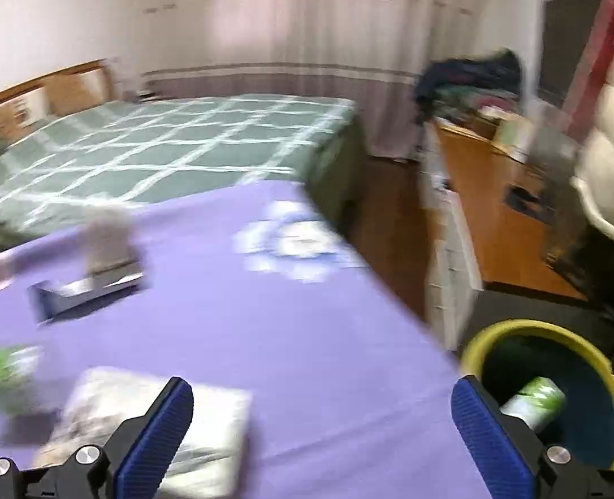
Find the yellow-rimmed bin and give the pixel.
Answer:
[497,333]

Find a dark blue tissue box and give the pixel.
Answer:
[90,289]

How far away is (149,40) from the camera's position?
105.50 inches

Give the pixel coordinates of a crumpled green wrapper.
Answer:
(7,370)

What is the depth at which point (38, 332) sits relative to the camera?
0.859 feet

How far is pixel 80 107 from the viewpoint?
196.6 centimetres

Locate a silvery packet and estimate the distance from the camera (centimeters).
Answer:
(207, 450), 16.1 centimeters

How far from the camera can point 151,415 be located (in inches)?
3.20

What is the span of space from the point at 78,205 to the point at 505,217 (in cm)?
123.0

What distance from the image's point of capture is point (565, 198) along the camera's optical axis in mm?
631

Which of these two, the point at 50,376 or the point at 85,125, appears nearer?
the point at 50,376

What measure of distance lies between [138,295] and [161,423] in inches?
10.27

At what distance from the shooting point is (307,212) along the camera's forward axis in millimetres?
422

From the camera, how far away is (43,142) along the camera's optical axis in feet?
4.987

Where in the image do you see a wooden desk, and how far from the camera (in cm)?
(491,200), 94.3 cm

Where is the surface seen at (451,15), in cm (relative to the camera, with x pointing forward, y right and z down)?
(217.4, 112.5, -194.1)

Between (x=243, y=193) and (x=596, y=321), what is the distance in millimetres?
783

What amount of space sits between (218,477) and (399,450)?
0.115 m

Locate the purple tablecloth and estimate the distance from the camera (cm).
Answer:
(321,286), 32.6 cm

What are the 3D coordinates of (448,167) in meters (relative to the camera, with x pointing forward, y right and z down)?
(1.161, 0.504, -0.306)

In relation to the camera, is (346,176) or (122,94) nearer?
(346,176)

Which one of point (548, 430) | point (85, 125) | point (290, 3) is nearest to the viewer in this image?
point (548, 430)

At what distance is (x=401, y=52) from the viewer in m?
2.386
